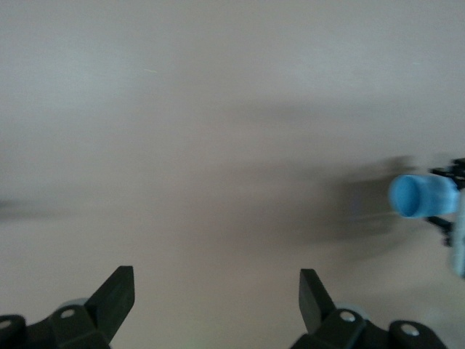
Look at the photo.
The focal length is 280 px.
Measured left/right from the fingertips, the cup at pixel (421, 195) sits 30.1 centimeters to the right.
